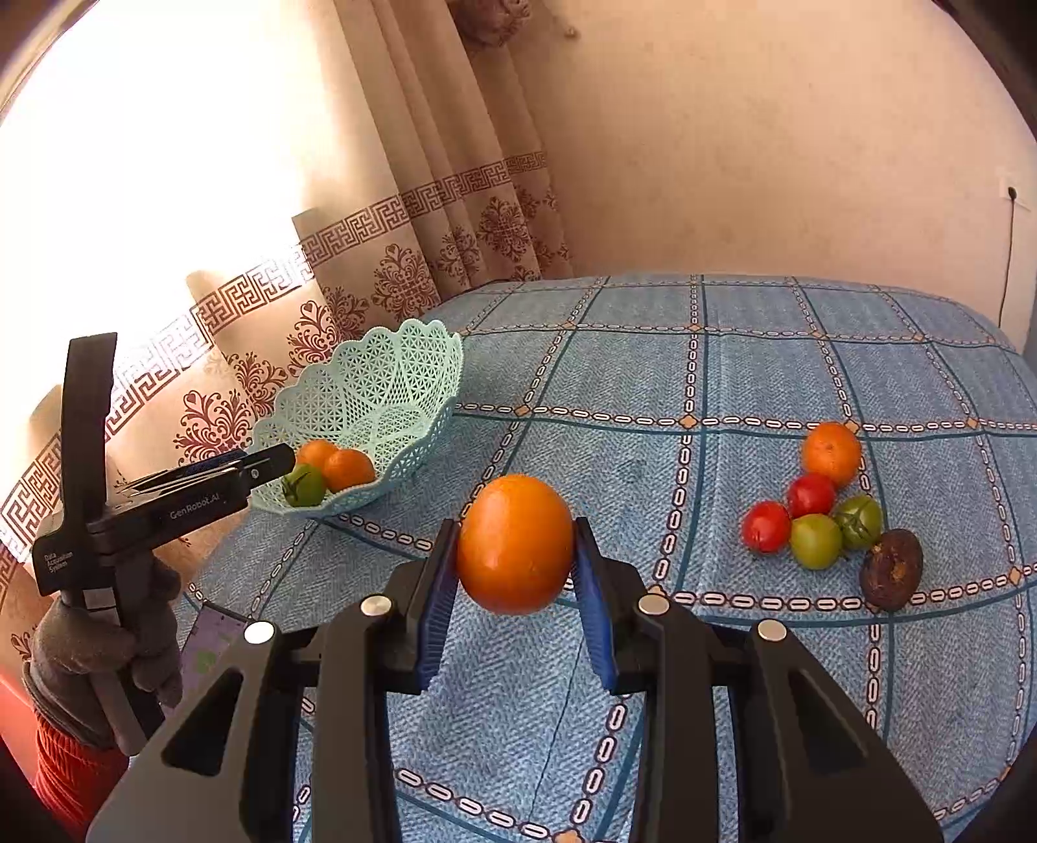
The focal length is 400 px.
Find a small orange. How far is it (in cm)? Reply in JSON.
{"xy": [516, 531], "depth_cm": 9.8}
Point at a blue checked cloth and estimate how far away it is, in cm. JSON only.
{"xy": [664, 402], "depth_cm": 28.0}
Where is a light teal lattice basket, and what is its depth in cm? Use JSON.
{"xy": [383, 396], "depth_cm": 37.6}
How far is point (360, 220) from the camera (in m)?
0.500
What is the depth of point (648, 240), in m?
0.975
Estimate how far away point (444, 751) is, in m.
0.140
